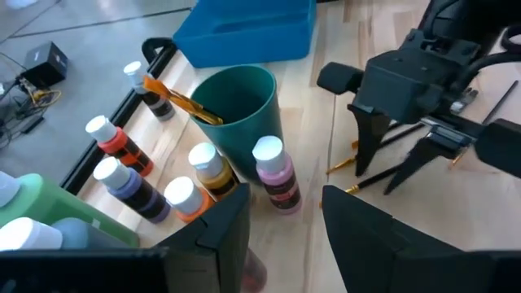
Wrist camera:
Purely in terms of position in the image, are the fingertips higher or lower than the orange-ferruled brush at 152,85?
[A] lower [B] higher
A
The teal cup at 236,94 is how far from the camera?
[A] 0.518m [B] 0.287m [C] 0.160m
B
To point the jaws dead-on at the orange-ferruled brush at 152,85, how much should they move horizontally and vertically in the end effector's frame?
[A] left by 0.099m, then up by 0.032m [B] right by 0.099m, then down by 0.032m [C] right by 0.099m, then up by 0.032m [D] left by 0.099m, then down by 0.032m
A
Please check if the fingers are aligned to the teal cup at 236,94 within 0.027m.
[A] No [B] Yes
A
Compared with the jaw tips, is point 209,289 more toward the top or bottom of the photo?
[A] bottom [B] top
A
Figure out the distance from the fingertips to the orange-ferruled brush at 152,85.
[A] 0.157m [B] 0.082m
A
